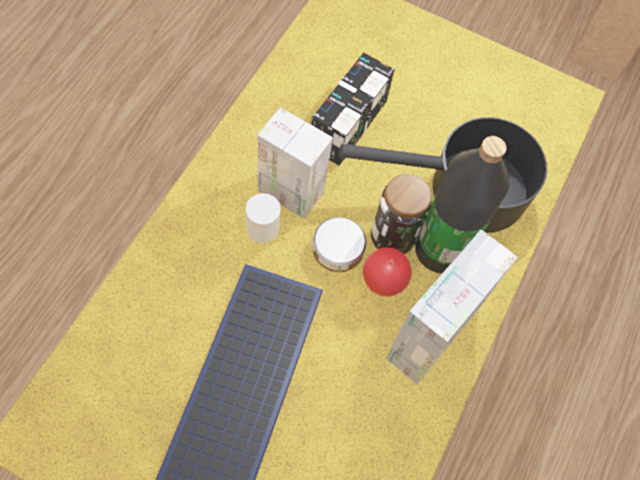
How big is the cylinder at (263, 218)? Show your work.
Real size ≈ 8.0 cm
Endpoints: (263, 194), (263, 242)
Apparent size = 242 - 194 = 48 px
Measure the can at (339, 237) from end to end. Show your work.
Real size ≈ 8.8 cm
Endpoints: (339, 217), (339, 271)
Apparent size = 271 - 217 = 54 px
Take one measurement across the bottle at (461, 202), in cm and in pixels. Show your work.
Real size ≈ 8.4 cm
Endpoints: (437, 190), (491, 217)
Apparent size = √((491 - 437)² + (217 - 190)²) = 60 px
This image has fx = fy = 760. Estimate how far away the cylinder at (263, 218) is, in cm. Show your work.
Depth = focal length · real size / apparent size = 760 · 8.0 / 48 = 126.7 cm
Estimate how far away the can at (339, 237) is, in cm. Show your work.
Depth = focal length · real size / apparent size = 760 · 8.8 / 54 = 123.9 cm
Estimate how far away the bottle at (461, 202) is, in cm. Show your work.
Depth = focal length · real size / apparent size = 760 · 8.4 / 60 = 106.4 cm
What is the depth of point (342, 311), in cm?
118.2
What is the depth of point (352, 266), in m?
1.199
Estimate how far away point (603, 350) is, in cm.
205.4
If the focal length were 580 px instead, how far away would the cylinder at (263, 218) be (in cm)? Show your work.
Depth = focal length · real size / apparent size = 580 · 8.0 / 48 = 96.7 cm
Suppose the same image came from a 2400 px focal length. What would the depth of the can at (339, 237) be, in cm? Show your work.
Depth = focal length · real size / apparent size = 2400 · 8.8 / 54 = 391.1 cm
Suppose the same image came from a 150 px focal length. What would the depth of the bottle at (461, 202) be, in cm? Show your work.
Depth = focal length · real size / apparent size = 150 · 8.4 / 60 = 21.0 cm
